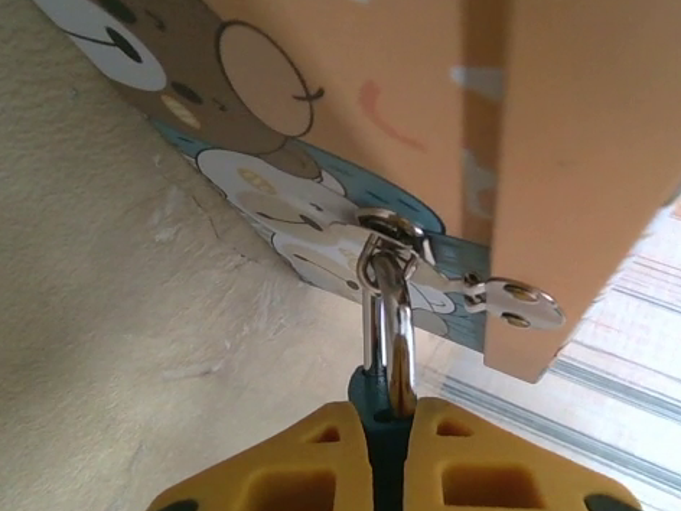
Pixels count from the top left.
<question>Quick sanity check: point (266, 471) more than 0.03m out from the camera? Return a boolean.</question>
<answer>True</answer>
